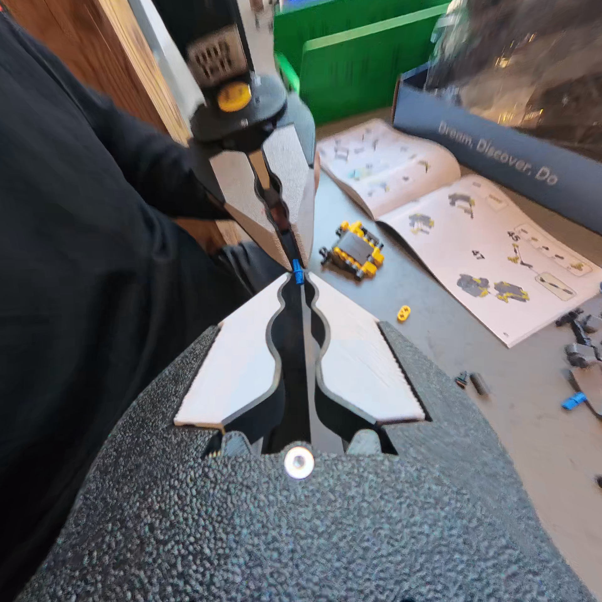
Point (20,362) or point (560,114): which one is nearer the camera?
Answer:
point (20,362)
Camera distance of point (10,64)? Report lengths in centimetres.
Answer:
18.0
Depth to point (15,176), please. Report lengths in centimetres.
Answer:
15.5
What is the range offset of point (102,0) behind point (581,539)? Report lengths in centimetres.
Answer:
37.2
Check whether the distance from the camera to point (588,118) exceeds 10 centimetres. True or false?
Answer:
true
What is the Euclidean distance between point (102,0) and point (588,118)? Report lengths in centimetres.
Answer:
85.7
